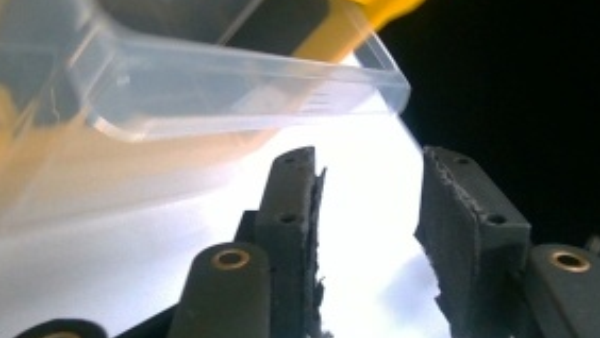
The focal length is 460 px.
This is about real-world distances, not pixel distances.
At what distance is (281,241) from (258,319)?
0.02 metres

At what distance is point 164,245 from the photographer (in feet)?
0.63

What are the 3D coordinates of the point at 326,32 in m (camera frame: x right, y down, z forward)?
(0.011, -0.055, 0.185)

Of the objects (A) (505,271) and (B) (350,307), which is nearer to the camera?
(A) (505,271)

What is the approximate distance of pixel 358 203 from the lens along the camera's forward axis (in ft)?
0.98

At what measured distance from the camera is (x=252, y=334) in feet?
0.18

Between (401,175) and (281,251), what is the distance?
0.967 feet

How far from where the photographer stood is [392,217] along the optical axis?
315 mm

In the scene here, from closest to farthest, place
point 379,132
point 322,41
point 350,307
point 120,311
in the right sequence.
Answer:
point 120,311 < point 322,41 < point 350,307 < point 379,132

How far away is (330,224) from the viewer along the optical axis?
0.27m

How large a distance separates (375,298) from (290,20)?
15.7 centimetres

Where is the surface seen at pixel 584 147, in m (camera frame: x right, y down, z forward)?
(0.315, -0.024, 0.490)

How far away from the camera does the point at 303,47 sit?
0.19 m

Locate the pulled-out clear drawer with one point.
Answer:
[167, 81]

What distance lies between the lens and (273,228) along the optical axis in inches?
2.95

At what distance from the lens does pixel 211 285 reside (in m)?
0.06

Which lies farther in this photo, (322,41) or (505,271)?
(322,41)

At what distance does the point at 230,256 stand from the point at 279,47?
144mm
